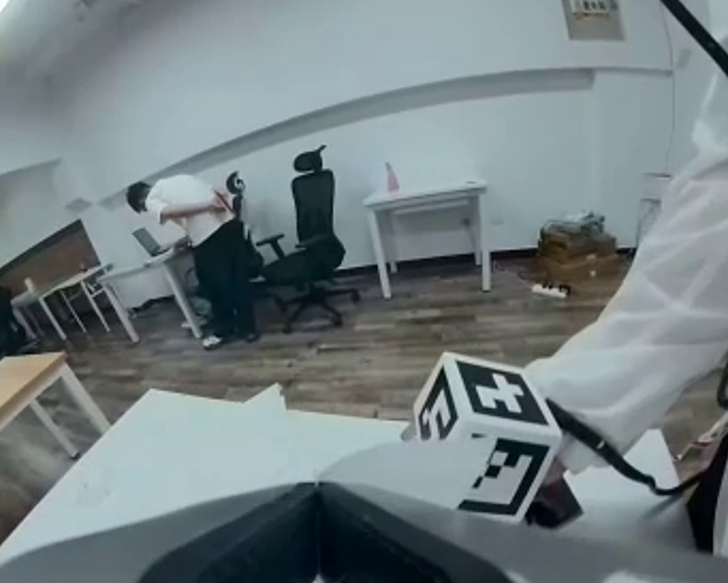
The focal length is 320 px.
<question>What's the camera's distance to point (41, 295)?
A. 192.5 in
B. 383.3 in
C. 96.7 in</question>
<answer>C.</answer>
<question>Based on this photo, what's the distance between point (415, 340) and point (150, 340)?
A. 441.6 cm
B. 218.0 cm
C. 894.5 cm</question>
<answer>B.</answer>
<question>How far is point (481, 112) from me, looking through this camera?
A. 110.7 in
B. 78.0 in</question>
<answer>B.</answer>
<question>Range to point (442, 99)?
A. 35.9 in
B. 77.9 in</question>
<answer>B.</answer>
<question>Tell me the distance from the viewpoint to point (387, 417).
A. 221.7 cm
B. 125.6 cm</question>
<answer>B.</answer>
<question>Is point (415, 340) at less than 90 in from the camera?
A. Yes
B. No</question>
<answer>A.</answer>
